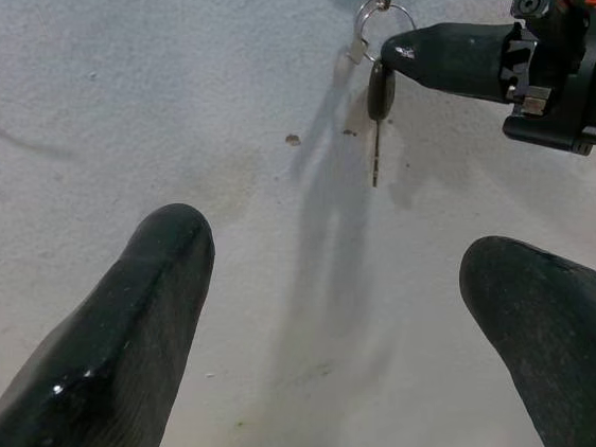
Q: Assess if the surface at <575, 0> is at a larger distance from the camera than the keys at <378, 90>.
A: no
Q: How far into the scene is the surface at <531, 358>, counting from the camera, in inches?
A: The camera is 3.0 in from the surface at <531, 358>.
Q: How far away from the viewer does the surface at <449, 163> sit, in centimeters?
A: Close to 28.0 cm.
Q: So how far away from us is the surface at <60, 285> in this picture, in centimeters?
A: I'd say 25.3 cm.
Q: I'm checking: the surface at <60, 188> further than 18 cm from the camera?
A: yes
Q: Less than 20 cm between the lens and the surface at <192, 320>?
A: yes
